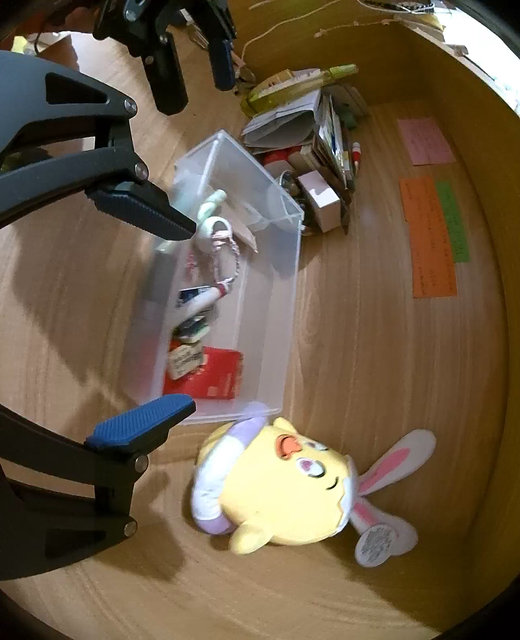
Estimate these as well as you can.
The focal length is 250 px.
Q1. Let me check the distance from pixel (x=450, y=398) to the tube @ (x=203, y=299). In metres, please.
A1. 0.312

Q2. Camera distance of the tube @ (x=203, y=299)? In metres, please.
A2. 0.244

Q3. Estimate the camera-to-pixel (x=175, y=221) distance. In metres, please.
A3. 0.092

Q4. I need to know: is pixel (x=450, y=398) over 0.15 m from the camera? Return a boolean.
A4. true

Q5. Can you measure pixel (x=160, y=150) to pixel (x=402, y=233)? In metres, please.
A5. 0.340

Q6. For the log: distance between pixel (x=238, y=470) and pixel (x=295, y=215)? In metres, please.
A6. 0.306

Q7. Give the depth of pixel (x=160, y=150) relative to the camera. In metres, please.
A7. 0.220

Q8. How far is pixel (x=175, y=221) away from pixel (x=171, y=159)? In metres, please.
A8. 0.211

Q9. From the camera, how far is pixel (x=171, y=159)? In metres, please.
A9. 0.234

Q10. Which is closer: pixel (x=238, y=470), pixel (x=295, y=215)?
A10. pixel (x=238, y=470)

